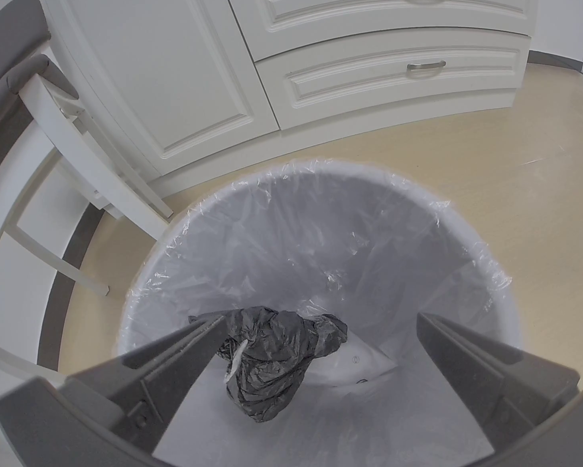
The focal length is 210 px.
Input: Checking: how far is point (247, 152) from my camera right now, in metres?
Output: ~0.561 m
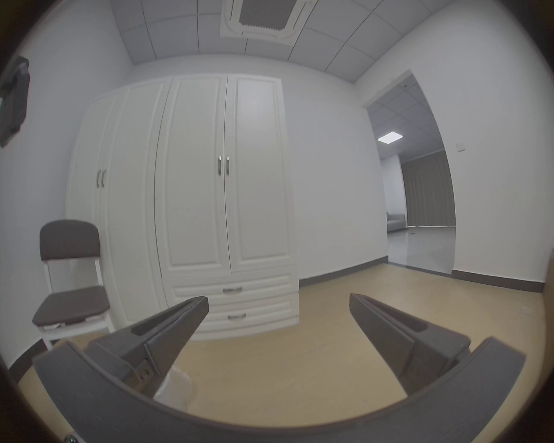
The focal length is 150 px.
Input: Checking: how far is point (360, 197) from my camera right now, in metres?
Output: ~1.777 m
